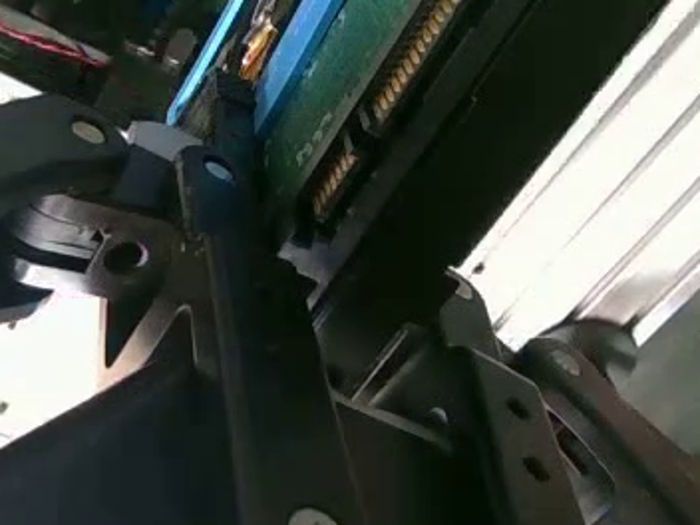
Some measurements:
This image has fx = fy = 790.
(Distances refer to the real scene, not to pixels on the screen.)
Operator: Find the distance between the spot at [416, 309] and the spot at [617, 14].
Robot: ~4.9 cm
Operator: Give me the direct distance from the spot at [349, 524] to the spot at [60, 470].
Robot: ~2.5 cm
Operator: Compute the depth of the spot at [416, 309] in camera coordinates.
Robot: ~12.2 cm
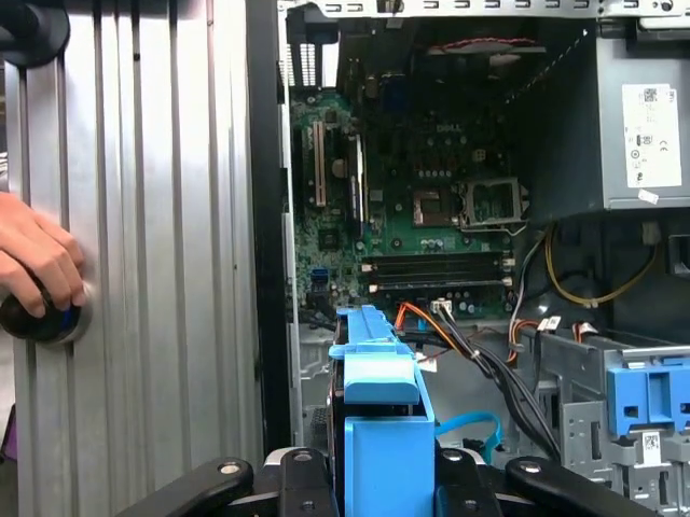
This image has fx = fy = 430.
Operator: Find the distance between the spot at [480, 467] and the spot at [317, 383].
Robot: ~35.8 cm
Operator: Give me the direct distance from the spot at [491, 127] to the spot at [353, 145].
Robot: ~17.2 cm
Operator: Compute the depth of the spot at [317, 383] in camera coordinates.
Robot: ~45.9 cm
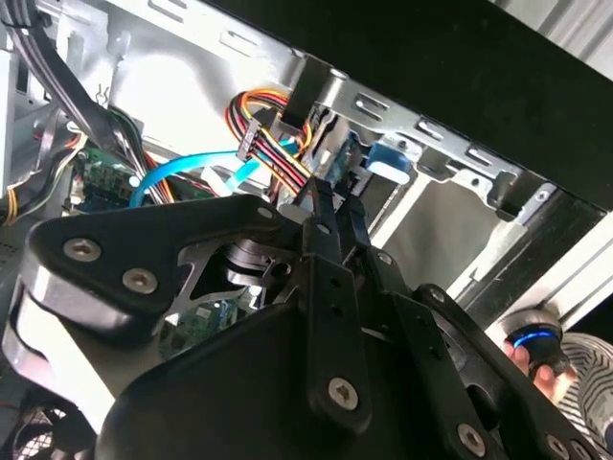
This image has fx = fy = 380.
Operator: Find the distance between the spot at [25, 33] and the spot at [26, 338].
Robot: ~13.1 cm
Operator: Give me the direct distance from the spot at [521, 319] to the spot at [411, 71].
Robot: ~38.9 cm
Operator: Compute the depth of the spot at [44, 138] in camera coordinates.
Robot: ~22.1 cm
